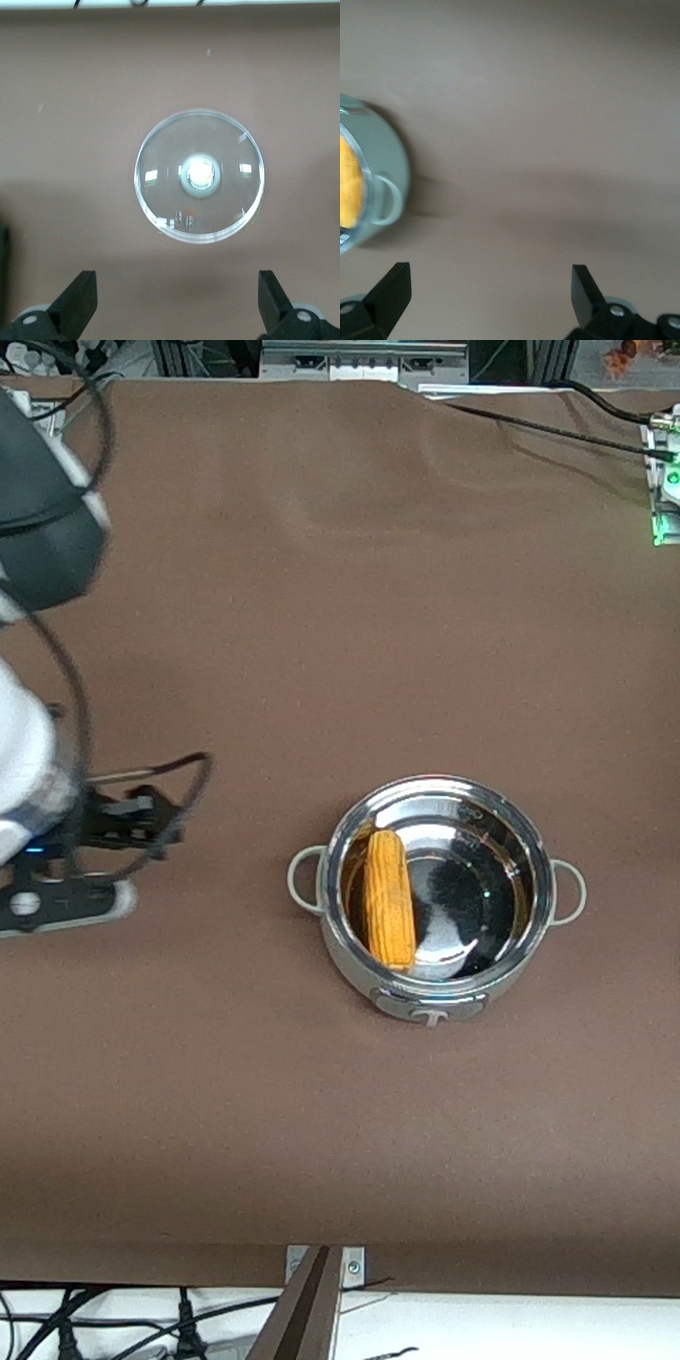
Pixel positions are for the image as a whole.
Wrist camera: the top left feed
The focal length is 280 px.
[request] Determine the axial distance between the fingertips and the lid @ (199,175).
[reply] ~33.6 centimetres.
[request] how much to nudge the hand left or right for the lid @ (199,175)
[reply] Right: 1.7 centimetres.
